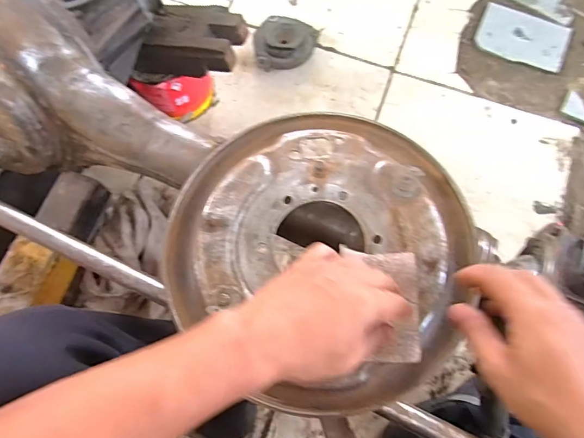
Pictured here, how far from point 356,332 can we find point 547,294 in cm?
13.7

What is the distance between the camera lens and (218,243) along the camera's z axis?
0.415 m

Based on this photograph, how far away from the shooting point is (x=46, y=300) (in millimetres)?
609

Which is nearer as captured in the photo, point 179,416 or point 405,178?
point 179,416

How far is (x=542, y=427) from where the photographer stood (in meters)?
0.256

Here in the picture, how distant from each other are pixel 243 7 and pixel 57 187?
0.585 metres

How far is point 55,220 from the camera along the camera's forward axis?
635 millimetres

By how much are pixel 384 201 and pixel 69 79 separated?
373mm

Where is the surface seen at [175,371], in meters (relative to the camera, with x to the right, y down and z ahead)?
(-0.068, 0.089, 0.243)

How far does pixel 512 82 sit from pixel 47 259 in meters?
0.937

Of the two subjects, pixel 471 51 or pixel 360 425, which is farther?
pixel 471 51

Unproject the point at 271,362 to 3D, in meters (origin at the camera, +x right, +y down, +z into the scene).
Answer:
(-0.013, 0.090, 0.263)

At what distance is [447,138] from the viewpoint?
861 millimetres

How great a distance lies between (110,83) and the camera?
0.498 m

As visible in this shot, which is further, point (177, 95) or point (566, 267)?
point (177, 95)

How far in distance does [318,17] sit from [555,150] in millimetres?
576

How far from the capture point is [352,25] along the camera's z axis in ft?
3.112

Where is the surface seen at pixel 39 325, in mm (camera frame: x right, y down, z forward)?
(-185, 78, 306)

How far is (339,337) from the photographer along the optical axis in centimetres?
27.5

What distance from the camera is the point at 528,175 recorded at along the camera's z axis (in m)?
0.827

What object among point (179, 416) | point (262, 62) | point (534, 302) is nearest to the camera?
point (179, 416)

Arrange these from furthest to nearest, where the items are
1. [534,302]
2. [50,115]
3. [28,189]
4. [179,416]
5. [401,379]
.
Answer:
[28,189], [50,115], [401,379], [534,302], [179,416]

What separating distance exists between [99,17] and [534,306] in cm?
61.3
